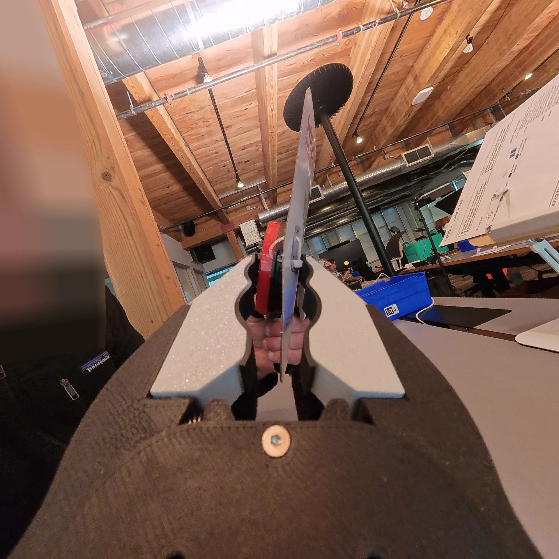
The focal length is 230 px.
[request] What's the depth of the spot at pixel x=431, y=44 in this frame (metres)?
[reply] 3.140 m.
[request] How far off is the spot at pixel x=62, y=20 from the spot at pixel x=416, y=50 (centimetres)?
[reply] They're about 416.4 cm apart.
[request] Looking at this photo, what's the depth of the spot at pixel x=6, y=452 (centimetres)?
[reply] Depth: 21.8 cm.
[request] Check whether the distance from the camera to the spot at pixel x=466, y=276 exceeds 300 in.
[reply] nope
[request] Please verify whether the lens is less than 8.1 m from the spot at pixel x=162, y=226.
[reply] yep
